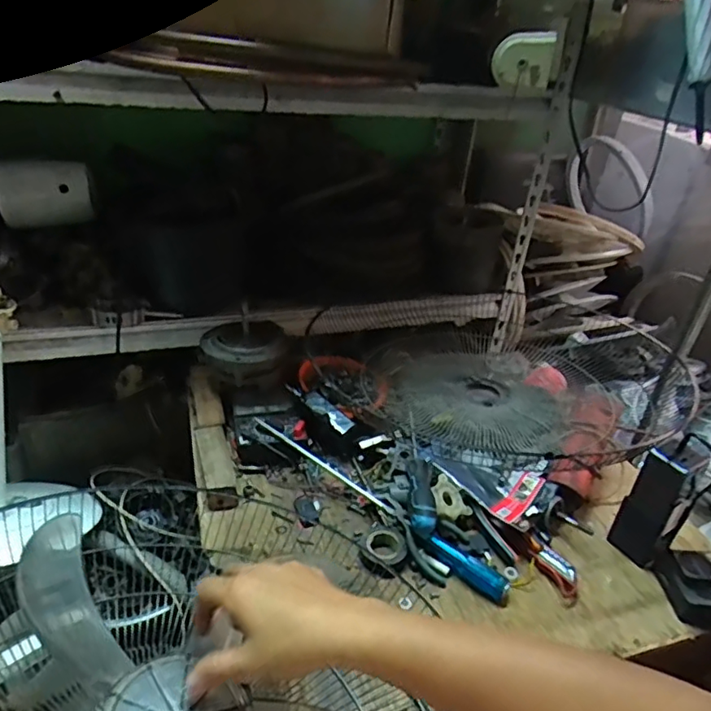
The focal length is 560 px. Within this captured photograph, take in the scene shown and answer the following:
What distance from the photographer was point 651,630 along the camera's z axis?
631 mm

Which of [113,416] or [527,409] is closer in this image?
[527,409]

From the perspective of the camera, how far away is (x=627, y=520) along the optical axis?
722 mm

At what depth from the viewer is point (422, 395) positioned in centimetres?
84.7

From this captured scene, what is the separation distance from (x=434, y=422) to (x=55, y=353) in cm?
60.6

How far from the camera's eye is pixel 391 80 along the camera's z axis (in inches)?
28.97

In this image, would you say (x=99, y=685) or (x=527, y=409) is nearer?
(x=99, y=685)

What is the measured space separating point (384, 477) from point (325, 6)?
0.586 m

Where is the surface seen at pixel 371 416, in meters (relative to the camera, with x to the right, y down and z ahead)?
(0.023, 0.090, 0.821)

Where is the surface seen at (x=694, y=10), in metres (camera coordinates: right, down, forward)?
(0.402, -0.409, 0.662)

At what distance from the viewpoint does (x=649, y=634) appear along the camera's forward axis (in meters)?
0.625

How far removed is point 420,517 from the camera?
26.28 inches

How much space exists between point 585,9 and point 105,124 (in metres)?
0.810

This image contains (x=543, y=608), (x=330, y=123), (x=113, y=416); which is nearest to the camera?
(x=543, y=608)

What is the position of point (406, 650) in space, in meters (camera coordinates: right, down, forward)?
(0.032, 0.185, 0.350)

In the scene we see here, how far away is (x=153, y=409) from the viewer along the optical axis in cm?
97.6

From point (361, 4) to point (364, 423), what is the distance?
1.739 feet

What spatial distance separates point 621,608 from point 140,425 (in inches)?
32.66

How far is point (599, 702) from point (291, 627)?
0.615 feet

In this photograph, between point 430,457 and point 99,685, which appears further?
point 430,457

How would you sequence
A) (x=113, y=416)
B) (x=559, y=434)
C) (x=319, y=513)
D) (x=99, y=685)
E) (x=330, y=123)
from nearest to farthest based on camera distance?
(x=99, y=685), (x=319, y=513), (x=559, y=434), (x=113, y=416), (x=330, y=123)

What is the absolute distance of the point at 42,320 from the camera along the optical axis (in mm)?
893

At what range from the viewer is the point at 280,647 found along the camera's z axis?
366 millimetres
